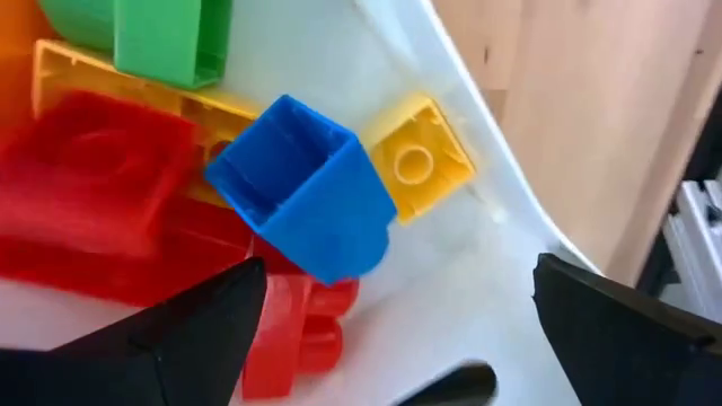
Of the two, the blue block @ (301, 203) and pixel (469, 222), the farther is pixel (469, 222).
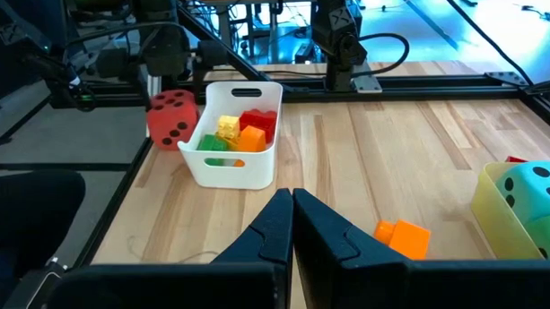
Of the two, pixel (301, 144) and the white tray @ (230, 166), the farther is pixel (301, 144).
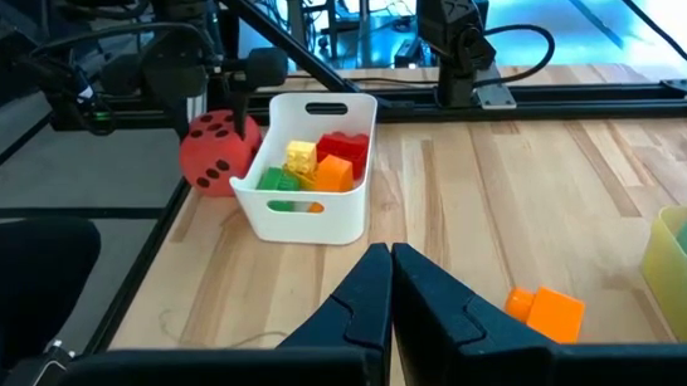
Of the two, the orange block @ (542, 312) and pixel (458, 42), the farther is pixel (458, 42).
